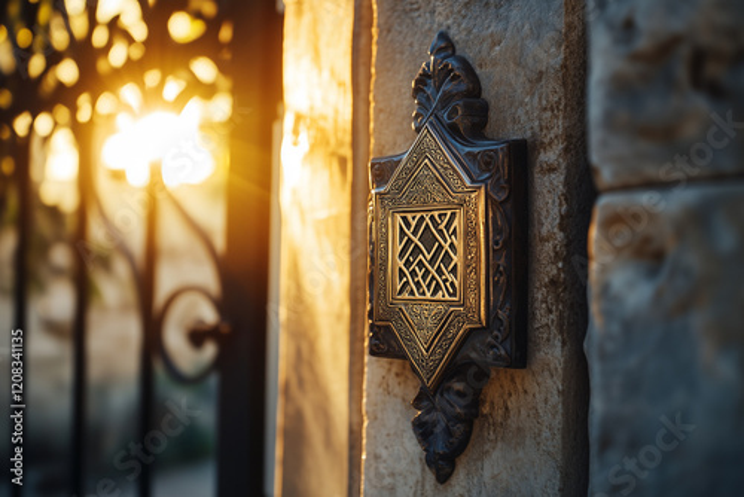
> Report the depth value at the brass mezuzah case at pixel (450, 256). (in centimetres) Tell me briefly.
The brass mezuzah case at pixel (450, 256) lies at roughly 47.2cm from the camera.
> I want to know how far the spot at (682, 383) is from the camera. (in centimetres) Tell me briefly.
The z-distance from the camera to the spot at (682, 383) is 38.3cm.
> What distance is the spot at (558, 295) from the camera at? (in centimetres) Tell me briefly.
Along the camera's viewing axis, the spot at (558, 295) is 44.7cm out.
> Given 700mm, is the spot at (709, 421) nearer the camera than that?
yes
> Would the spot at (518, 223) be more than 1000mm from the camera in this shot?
no
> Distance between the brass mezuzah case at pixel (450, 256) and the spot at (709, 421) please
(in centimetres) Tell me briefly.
Going straight from the brass mezuzah case at pixel (450, 256) to the spot at (709, 421) covers 14.2cm.
